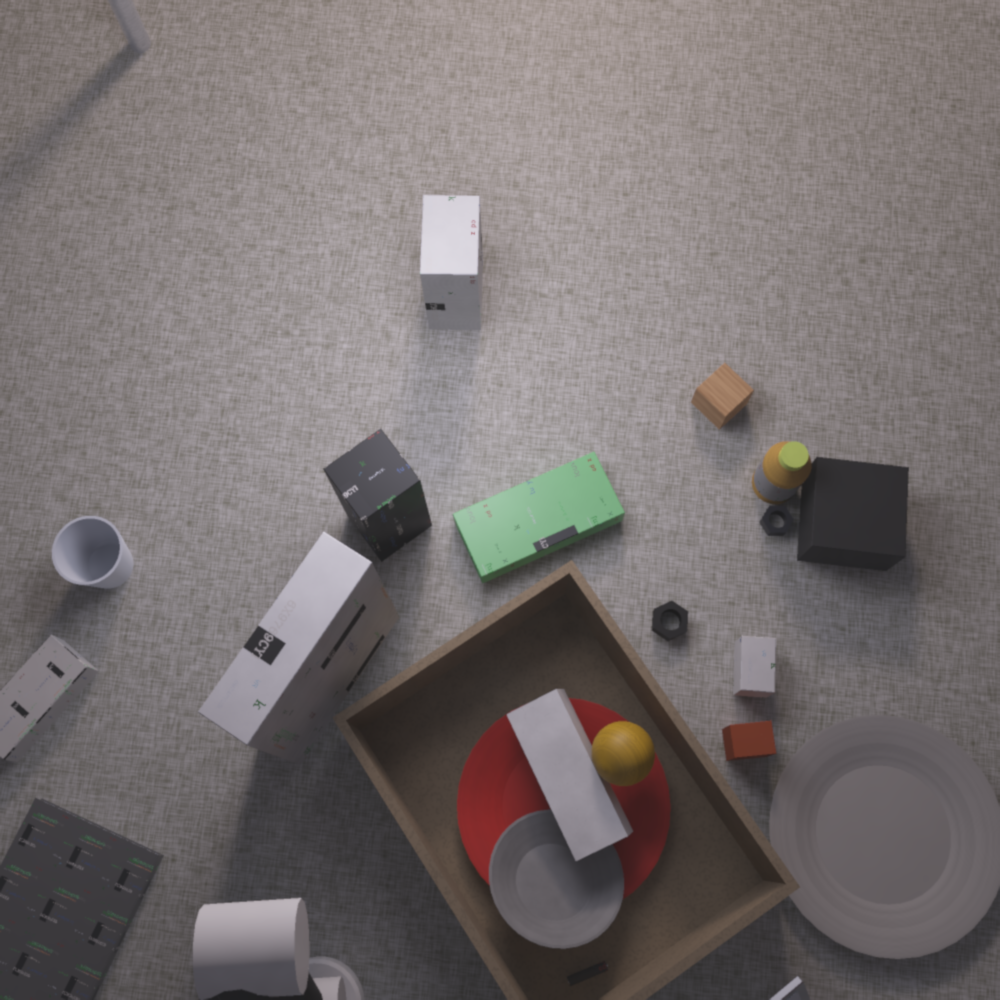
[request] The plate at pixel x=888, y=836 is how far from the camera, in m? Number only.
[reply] 1.35
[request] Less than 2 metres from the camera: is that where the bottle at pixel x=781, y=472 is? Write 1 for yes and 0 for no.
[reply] 1
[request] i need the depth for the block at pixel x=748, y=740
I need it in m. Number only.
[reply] 1.33
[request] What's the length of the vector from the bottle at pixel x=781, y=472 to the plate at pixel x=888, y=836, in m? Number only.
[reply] 0.41
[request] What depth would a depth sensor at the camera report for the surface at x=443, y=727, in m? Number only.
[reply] 1.39
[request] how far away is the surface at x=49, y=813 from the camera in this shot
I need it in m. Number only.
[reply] 1.35
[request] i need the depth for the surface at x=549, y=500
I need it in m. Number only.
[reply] 1.42
